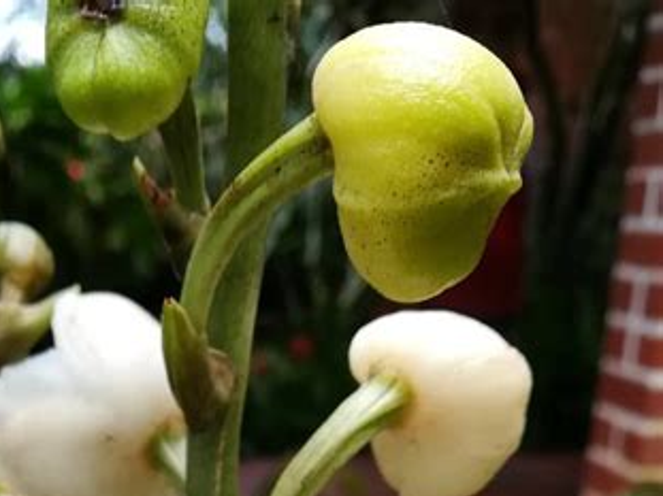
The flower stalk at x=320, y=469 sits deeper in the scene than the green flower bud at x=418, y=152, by 4.0 cm.
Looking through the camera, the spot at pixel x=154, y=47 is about 22.8 cm away.
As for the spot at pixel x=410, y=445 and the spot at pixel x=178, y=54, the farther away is the spot at pixel x=410, y=445.
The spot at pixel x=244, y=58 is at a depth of 24.6 cm.
